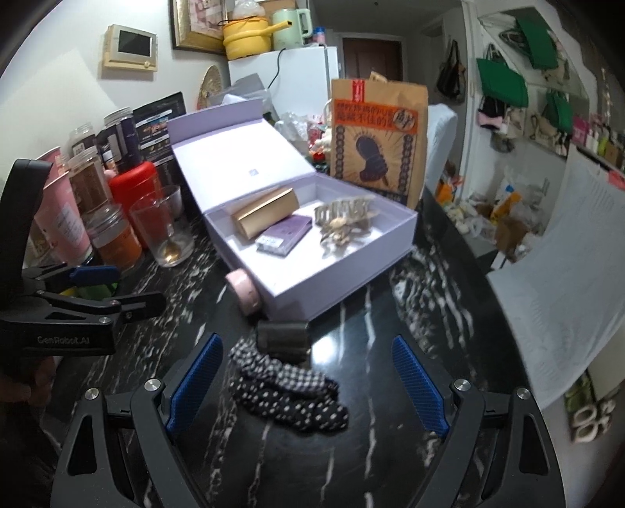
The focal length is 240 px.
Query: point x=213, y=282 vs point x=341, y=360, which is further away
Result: point x=213, y=282
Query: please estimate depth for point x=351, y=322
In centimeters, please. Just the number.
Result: 24.3
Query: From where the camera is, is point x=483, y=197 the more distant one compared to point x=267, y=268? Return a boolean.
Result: true
